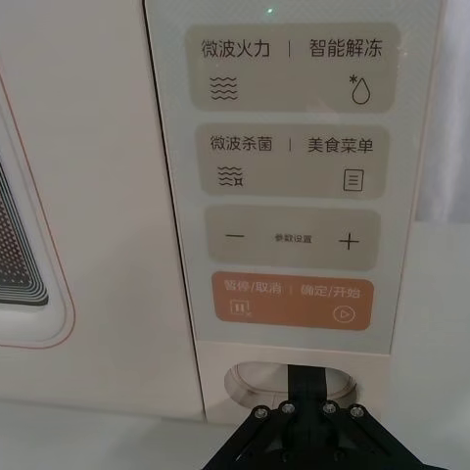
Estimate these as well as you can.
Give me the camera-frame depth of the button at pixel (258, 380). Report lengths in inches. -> 6.5 in
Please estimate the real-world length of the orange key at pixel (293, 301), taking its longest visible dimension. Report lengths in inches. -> 2.3 in
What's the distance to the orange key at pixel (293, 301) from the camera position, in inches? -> 5.6 in
